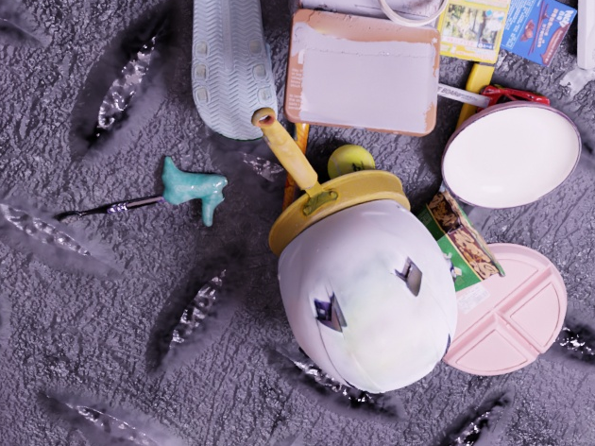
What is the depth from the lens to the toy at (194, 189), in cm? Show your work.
Edges: (161, 176), (223, 198)
Real size across the view ≈ 9.1 cm
Size in pixels = √((223 − 161)² + (198 − 176)²) = 66 px
Focal length ≈ 870 px
Distance = focal length × real size / size in pixels = 870 × 9.1 / 66 = 120.0 cm
